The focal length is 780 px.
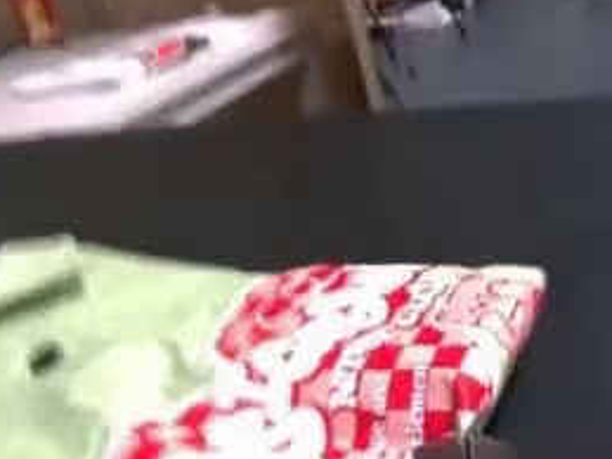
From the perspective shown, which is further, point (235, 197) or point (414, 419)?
point (235, 197)

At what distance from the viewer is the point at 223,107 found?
102.3 cm

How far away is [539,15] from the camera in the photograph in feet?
13.771

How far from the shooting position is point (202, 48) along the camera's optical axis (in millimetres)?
1157

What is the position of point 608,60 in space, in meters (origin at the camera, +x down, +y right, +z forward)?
(-0.711, 1.266, 3.140)

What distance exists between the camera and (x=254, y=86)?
1.086 meters

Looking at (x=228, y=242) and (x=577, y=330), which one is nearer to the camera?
(x=577, y=330)

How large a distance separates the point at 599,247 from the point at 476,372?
0.129m

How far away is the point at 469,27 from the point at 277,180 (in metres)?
4.123

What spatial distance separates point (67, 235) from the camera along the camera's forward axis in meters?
0.630

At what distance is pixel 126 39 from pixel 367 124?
1.002 meters

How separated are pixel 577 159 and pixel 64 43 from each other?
4.712 feet

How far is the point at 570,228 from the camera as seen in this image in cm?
36.8

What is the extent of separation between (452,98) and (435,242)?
3070 mm

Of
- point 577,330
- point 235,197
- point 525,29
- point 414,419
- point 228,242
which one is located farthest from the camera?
point 525,29

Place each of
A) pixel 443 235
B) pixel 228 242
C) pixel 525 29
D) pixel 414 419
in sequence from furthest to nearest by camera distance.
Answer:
pixel 525 29, pixel 228 242, pixel 443 235, pixel 414 419

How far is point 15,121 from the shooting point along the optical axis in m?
1.182

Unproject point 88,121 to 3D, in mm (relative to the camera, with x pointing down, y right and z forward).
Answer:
(-131, -263, 1019)

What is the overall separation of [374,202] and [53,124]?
71.2cm

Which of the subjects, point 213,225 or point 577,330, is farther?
point 213,225

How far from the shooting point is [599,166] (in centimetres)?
41.4

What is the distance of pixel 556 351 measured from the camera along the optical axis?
0.289 m

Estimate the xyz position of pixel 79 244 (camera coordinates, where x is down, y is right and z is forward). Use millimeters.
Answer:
(12, -162, 598)
